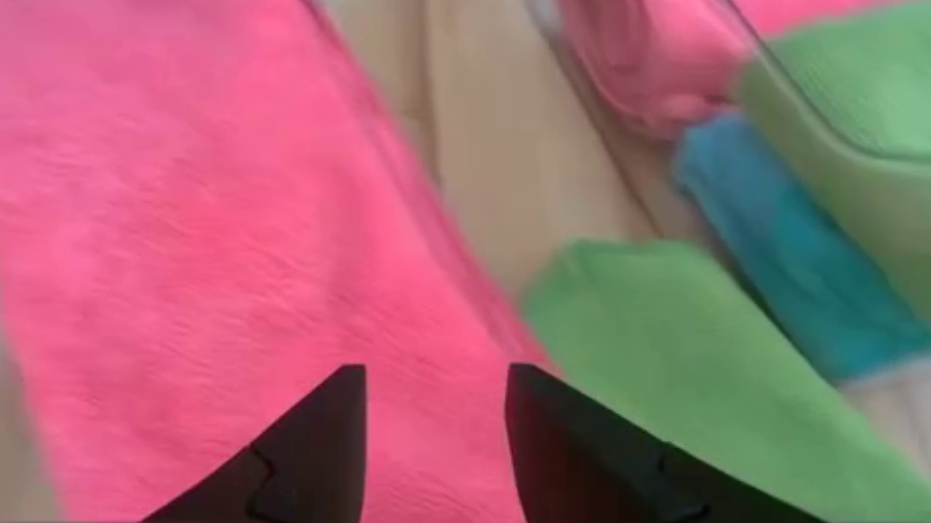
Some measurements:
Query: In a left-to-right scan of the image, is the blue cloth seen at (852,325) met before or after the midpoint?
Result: after
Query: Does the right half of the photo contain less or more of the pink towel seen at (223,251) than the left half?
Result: less
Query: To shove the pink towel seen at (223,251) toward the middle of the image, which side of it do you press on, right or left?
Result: left
